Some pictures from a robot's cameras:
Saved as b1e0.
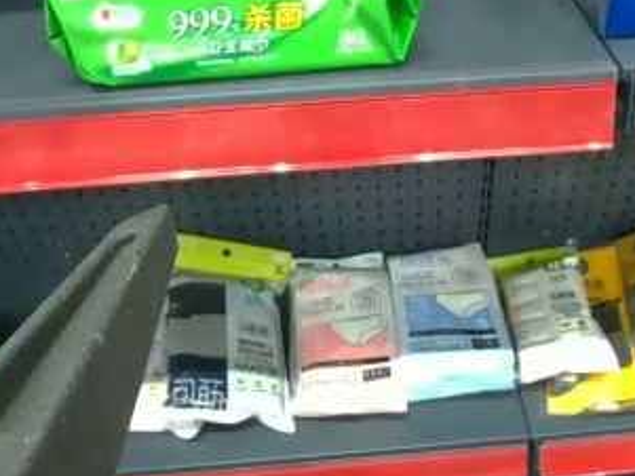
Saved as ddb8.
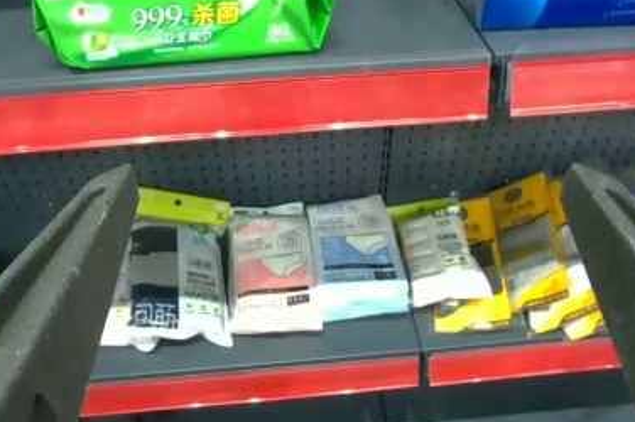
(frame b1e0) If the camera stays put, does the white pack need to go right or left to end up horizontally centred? left
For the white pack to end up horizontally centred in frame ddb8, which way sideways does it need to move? left
